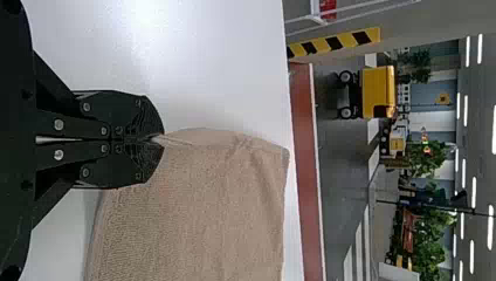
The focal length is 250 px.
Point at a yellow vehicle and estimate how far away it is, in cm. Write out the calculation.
Pixel: (371, 84)
Edges: (365, 69), (368, 118)
Apparent size = √((368 - 365)² + (118 - 69)²) = 49 px
True size ≈ 70.5 cm
Depth = focal length · true size / apparent size = 250 · 70.5 / 49 = 359.7 cm
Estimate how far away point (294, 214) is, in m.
0.515
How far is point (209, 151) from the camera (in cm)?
30.9
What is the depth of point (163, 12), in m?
0.268
